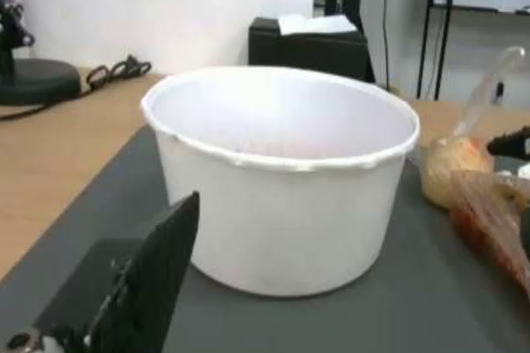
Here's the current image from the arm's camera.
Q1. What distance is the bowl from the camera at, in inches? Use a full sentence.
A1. In this image, the depth of the bowl is roughly 11 inches.

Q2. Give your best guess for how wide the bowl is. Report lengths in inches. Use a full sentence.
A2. Edge to edge, the bowl spans 7 inches.

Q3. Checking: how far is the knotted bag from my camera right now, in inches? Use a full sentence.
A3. The estimated depth of the knotted bag from the camera is 18 inches.

